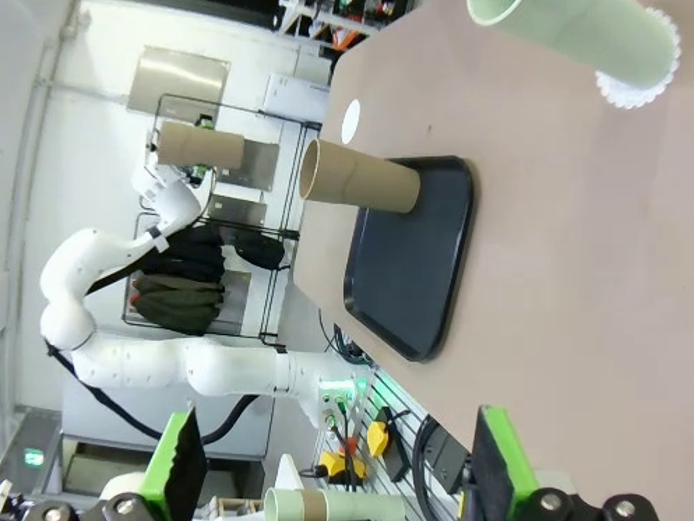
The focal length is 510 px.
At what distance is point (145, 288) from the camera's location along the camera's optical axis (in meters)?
3.932

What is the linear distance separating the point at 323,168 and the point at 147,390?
13.098 ft

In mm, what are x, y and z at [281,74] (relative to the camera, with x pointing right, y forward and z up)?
(-587, 4386, 1695)

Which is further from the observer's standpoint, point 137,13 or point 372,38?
point 137,13

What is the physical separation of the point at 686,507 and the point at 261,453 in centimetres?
468.3

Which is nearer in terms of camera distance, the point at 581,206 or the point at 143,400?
the point at 581,206

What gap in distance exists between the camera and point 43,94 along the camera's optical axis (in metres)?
3.654

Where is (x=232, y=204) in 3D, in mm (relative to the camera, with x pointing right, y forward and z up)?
(-1016, 4415, 501)

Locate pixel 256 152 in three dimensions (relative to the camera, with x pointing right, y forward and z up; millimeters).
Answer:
(-805, 4410, 964)

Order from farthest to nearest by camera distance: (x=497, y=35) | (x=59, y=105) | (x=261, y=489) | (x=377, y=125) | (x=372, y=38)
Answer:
(x=261, y=489) > (x=59, y=105) > (x=372, y=38) > (x=377, y=125) > (x=497, y=35)

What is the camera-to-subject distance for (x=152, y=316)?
3.997 m

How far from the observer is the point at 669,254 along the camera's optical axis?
0.323 m

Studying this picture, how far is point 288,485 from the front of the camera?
1311 millimetres

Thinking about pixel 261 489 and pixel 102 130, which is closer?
pixel 102 130

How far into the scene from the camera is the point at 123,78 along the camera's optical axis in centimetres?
400.2

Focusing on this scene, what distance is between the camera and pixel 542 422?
419 mm

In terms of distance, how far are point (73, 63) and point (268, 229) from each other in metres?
2.386

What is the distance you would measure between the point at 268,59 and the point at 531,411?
175.88 inches

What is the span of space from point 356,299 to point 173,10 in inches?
167.49

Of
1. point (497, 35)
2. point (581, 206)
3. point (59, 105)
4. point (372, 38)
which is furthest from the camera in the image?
point (59, 105)

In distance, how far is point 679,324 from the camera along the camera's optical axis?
30.5 cm

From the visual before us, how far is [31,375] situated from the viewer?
4093 millimetres

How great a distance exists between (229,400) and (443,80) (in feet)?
13.560
